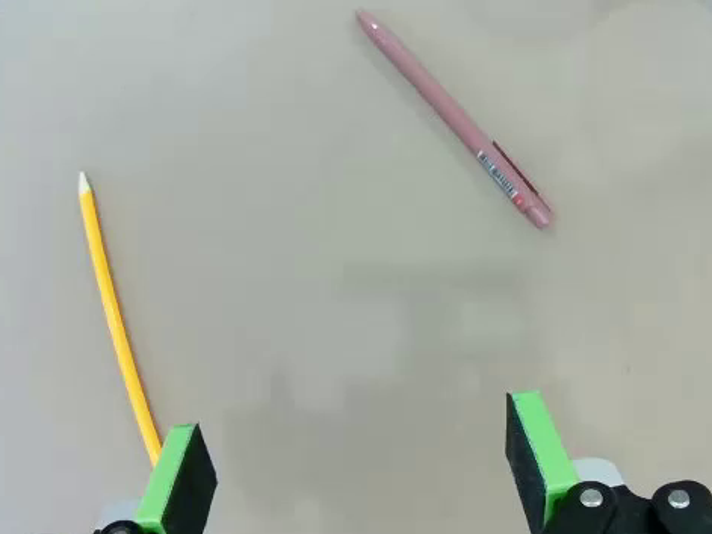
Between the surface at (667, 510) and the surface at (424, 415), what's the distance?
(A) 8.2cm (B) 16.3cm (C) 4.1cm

B

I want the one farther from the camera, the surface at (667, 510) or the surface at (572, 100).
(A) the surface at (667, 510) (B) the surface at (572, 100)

B

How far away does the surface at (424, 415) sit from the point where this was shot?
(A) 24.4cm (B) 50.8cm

A

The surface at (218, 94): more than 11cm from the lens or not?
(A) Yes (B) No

A

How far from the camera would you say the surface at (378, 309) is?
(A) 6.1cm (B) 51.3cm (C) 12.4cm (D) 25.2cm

D

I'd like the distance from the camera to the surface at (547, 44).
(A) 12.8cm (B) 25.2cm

B

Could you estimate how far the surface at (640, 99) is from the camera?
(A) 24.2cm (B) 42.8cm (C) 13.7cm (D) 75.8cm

A

